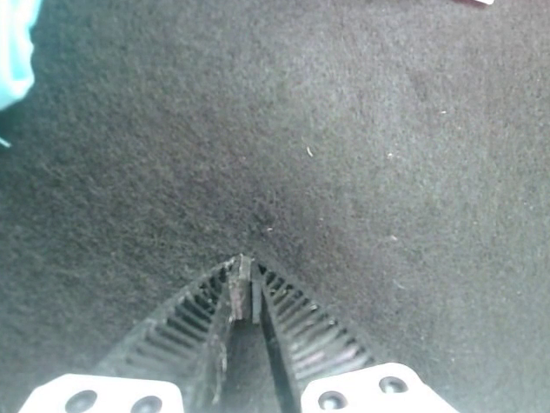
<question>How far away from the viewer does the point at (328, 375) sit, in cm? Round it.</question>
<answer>9 centimeters</answer>
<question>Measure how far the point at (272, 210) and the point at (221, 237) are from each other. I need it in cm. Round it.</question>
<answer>2 centimeters</answer>
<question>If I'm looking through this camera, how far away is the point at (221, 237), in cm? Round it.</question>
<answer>13 centimeters</answer>
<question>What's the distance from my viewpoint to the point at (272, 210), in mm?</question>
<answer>137 millimeters</answer>
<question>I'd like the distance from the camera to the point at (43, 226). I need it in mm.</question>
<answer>120 millimeters</answer>
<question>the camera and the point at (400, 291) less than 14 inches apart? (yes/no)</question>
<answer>yes</answer>
